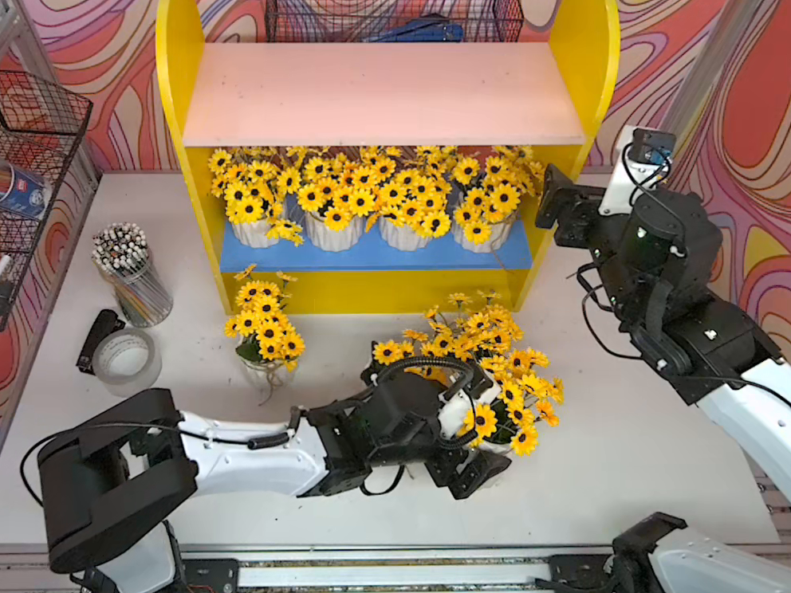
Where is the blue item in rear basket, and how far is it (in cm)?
(437, 28), 89.6 cm
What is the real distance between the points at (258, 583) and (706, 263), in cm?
66.0
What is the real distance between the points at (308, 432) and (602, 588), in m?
0.46
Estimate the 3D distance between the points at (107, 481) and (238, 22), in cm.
77.8
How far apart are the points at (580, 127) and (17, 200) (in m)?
0.72
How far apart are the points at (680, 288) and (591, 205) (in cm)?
13.0
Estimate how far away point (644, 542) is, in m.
0.65
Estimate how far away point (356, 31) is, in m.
1.03
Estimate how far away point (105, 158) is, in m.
1.23
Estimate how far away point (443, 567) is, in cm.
77.7
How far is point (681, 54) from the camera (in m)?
1.06
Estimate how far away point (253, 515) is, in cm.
93.5
